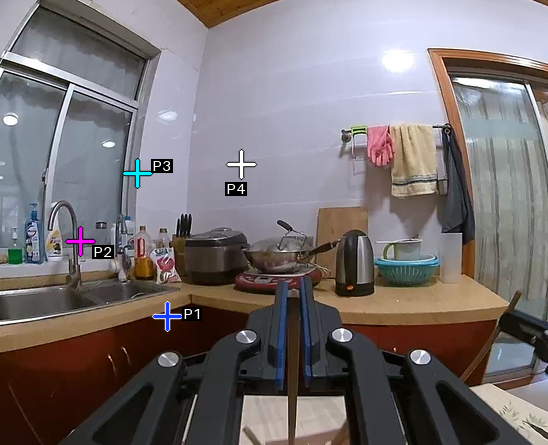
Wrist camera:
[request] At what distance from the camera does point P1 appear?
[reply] around 0.82 meters
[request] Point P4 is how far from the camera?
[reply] around 1.53 meters
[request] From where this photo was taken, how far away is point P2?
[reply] around 1.10 meters
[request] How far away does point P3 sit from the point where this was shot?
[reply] around 1.33 meters
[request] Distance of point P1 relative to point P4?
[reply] around 1.01 meters
